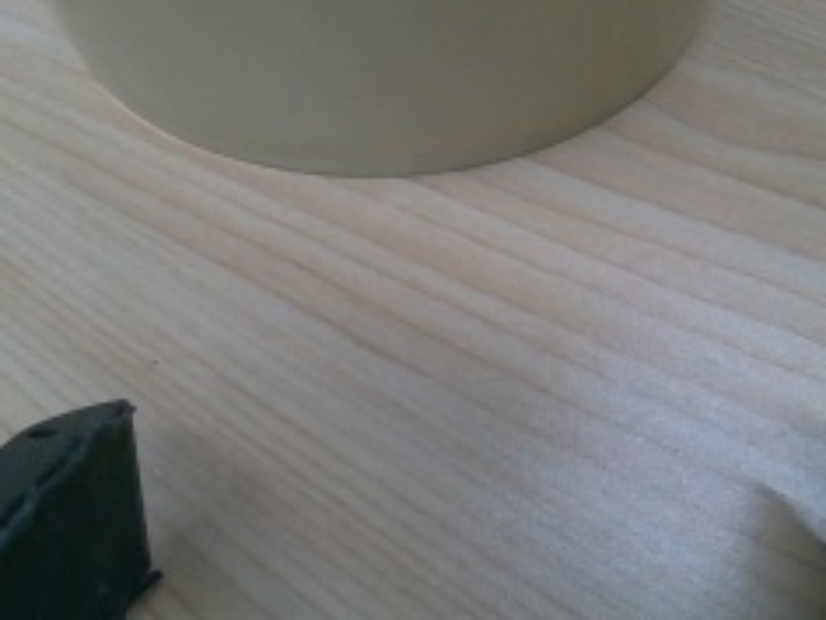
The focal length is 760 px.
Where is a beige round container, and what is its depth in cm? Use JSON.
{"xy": [330, 64], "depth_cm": 10.8}
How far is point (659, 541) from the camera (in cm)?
10.0
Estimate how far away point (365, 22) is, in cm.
10.2
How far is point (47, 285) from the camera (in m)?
0.119
